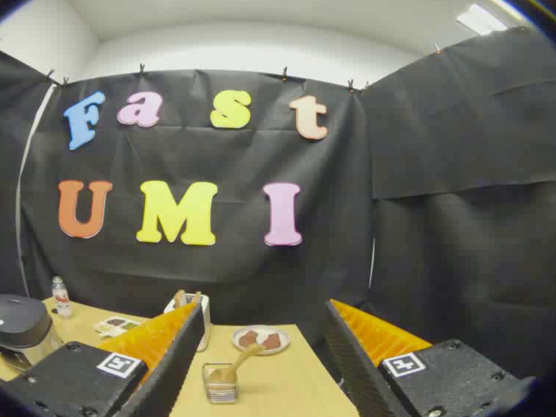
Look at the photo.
Input: Estimate how far the wooden spoon @ (242, 361) lies from the point at (256, 257) in the physical scene. I need it in millimetres. Roughly is fine.
Output: 602
Input: Give the depth of the wooden spoon @ (242, 361) relative to the camera. I need it in millimetres. Roughly is fine.
Output: 420
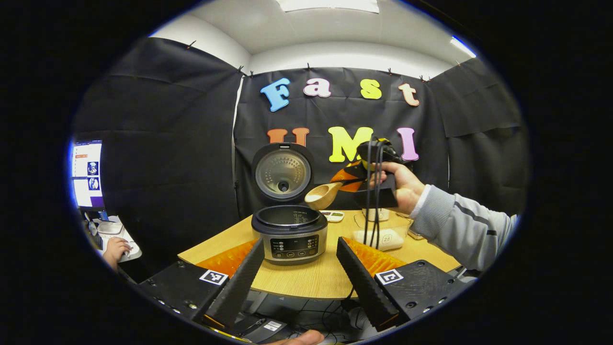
Input: Estimate how far the rice cooker @ (289, 234) lies from the point at (394, 137) in the physical scene. I need it in millimetres. Roughly is fine.
Output: 1073
Input: Give the depth of the table @ (311, 280) relative to the camera. I need it in millimetres. Roughly is fine.
Output: 288
